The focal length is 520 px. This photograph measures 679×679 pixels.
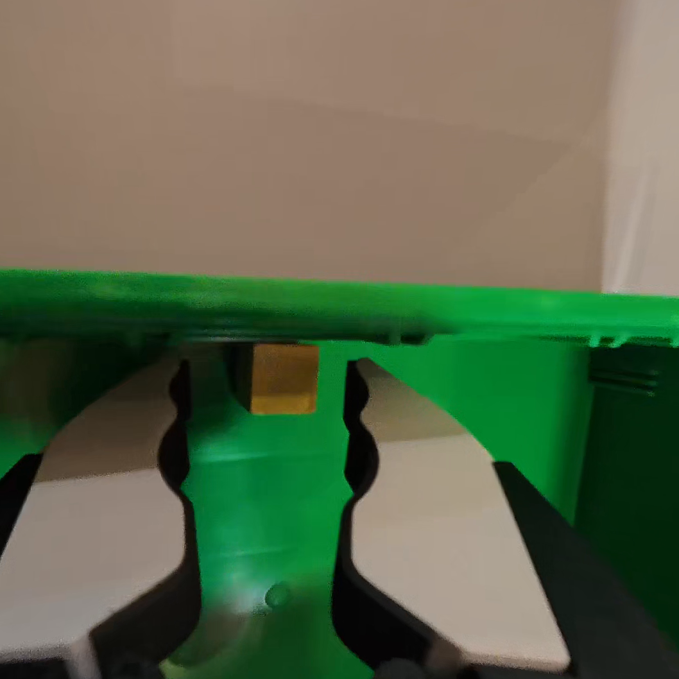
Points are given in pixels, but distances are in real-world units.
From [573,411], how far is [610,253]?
6.2 cm

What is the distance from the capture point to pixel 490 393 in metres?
0.20

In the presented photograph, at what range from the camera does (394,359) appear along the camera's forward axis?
18.4 cm

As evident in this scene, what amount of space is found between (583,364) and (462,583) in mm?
167

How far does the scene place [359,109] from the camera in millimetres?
172

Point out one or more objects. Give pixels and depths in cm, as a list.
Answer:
- green plastic bin (255, 303): 5.9 cm
- small yellow block (283, 385): 14.4 cm

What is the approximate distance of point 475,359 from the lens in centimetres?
19.8

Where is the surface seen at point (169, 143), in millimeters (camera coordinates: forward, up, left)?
(149, 55, 49)

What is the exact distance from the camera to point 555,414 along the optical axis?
0.22m

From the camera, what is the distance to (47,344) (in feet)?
0.45

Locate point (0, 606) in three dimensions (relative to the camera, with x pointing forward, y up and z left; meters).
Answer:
(0.058, -0.035, 0.044)

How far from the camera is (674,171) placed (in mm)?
227

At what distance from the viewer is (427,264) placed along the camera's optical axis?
188 millimetres
